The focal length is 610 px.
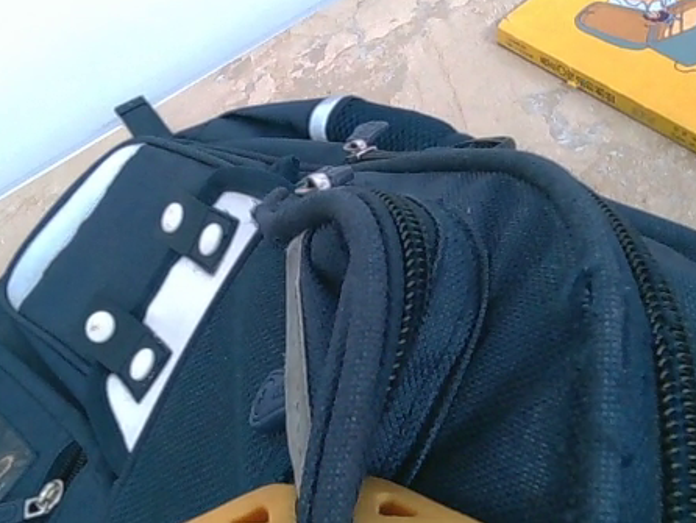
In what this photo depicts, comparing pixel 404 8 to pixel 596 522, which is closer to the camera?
pixel 596 522

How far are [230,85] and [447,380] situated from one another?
0.409 metres

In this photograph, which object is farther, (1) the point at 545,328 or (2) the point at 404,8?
(2) the point at 404,8

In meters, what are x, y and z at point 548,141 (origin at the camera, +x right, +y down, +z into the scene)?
(0.123, -0.074, 0.385)

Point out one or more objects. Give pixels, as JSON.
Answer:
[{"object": "dark carry strap", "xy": [344, 308]}]

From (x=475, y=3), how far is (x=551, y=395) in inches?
17.26

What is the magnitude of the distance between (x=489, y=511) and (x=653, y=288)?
0.137 ft

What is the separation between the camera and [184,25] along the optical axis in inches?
19.92

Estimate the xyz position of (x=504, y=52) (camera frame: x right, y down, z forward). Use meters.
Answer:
(0.108, -0.145, 0.435)

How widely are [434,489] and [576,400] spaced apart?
0.085ft

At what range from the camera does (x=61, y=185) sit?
0.435m

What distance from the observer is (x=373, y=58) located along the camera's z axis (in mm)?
452

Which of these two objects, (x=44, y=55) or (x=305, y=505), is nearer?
(x=305, y=505)

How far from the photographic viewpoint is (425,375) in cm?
9.8

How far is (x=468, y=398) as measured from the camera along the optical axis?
0.099m

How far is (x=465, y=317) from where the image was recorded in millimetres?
103

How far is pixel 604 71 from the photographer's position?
0.392 m

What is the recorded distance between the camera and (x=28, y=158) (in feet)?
1.647
